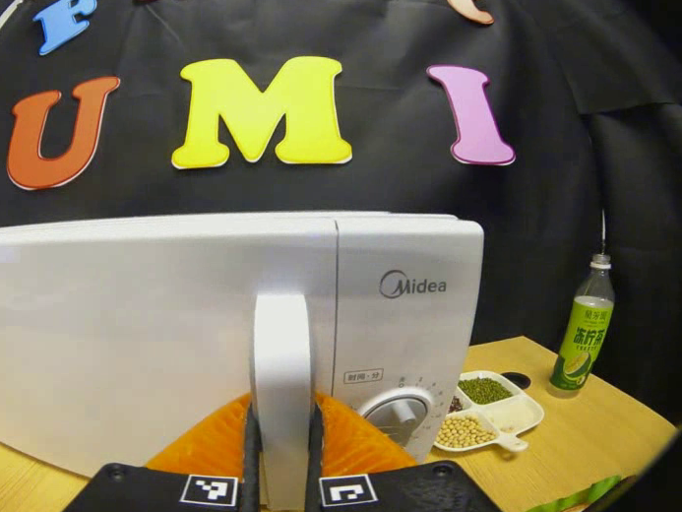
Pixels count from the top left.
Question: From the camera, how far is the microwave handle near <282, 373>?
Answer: 101 millimeters

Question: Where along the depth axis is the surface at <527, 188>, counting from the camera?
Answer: 643 millimeters

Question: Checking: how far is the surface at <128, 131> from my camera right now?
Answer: 473 millimeters

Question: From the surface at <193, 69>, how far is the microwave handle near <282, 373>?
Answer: 688 millimeters

